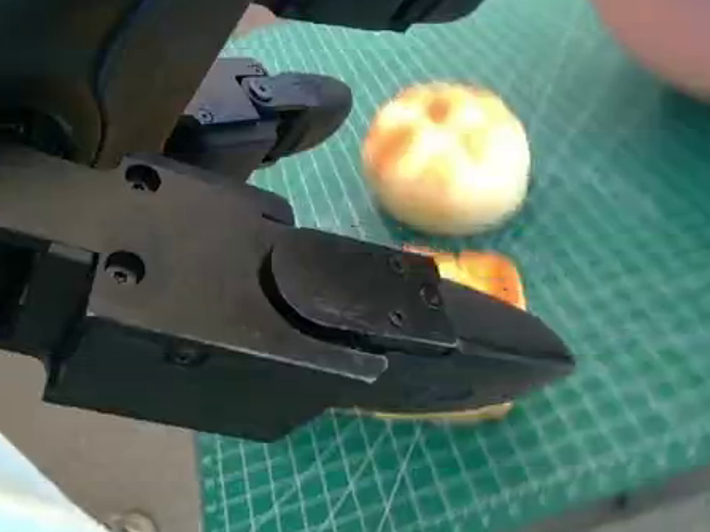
the bun located at 448,154 width estimate ... 3 inches
